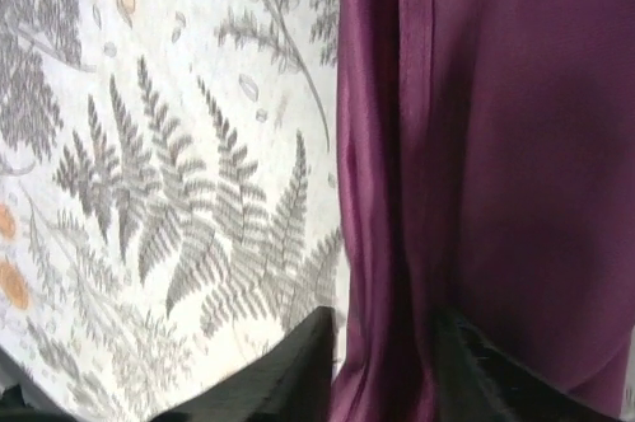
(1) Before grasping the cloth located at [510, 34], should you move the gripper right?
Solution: Yes
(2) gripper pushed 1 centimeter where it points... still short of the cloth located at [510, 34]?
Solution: Yes
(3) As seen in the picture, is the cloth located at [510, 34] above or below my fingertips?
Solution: Above
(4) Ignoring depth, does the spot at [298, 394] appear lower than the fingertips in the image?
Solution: Yes
